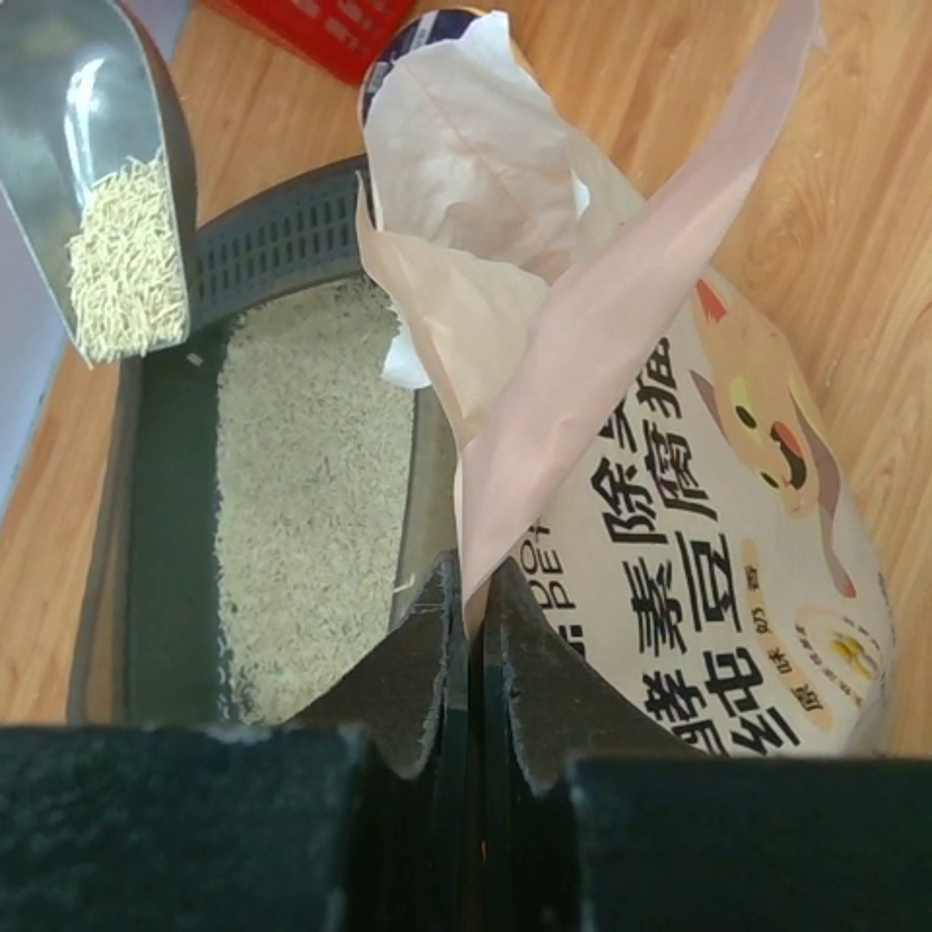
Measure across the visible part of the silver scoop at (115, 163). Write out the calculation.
Physical size ≈ 7.6 cm
Edge pixels: (6, 200), (189, 139)
Size in pixels = √((189 − 6)² + (200 − 139)²) = 193 px
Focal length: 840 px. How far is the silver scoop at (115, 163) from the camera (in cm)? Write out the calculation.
Distance = focal length × physical size ÷ size in pixels = 840 × 7.6 ÷ 193 = 33.1 cm
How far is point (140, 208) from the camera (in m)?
0.328
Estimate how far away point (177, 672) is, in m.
0.513
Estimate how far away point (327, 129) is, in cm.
58.6
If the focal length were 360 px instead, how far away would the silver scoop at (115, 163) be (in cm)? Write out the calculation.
Distance = focal length × physical size ÷ size in pixels = 360 × 7.6 ÷ 193 = 14.2 cm
